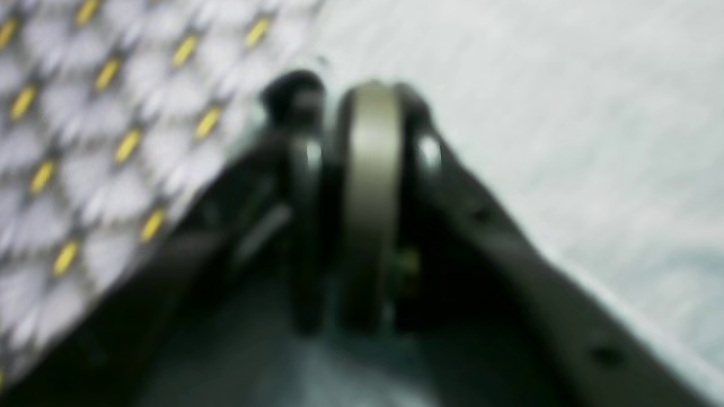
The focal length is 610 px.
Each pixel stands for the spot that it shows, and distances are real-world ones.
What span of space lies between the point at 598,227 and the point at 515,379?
0.567 feet

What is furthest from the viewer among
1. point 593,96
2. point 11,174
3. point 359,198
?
point 593,96

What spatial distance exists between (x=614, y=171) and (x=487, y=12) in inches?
3.18

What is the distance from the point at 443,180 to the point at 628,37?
0.653 ft

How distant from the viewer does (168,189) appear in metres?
0.21

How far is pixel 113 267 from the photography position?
196 mm

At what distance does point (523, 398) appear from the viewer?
7.1cm

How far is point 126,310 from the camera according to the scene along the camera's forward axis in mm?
69

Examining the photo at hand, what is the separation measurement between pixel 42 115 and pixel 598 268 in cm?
20.3

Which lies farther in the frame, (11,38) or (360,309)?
(11,38)

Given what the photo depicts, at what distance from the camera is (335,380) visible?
194mm

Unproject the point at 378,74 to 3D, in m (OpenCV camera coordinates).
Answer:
(0.006, -0.049, 0.231)

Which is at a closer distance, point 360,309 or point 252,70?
point 360,309

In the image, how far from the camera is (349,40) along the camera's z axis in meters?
0.23

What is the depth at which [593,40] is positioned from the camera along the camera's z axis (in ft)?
0.83

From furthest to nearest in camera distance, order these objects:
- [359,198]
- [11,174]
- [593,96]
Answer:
1. [593,96]
2. [11,174]
3. [359,198]

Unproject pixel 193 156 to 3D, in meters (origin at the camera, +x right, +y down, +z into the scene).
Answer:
(-0.059, -0.017, 0.210)

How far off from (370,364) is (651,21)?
189 mm

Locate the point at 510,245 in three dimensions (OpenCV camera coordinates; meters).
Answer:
(0.020, 0.005, 0.083)

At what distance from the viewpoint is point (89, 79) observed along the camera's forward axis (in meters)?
0.21

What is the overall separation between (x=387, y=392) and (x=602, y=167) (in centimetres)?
12.0

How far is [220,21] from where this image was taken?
225 millimetres
